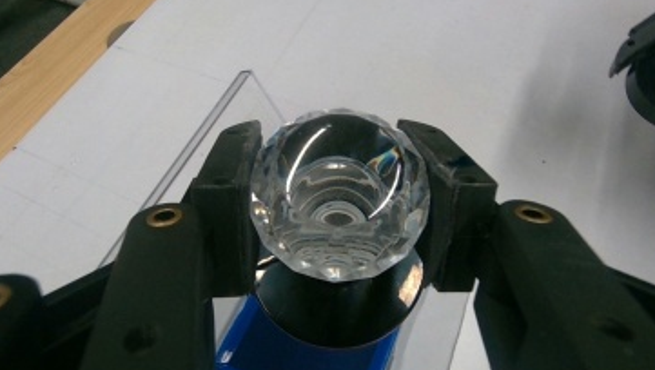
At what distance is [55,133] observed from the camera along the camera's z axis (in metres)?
0.296

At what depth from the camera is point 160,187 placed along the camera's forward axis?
0.263 metres

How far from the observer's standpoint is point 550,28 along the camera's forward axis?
0.331 metres

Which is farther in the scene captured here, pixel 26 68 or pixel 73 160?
pixel 26 68

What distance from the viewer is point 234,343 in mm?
207

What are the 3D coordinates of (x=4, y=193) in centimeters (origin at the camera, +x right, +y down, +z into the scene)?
(-23.5, 0.6, 27.3)

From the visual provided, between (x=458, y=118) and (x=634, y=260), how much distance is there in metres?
0.136

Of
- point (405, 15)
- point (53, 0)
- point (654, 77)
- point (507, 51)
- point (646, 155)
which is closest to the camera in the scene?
point (654, 77)

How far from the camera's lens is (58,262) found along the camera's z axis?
0.811 feet

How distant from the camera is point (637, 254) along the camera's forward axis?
240 mm

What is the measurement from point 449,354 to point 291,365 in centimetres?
8.6

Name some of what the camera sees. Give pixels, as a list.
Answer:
- stamp [340, 196]

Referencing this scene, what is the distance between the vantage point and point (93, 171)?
27.9cm

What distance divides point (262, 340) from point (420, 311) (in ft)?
0.295

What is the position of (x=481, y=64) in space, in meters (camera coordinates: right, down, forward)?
(0.121, -0.095, 0.315)

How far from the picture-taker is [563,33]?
32.7cm

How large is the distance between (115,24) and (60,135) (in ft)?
0.458

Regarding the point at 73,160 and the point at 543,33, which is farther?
the point at 543,33
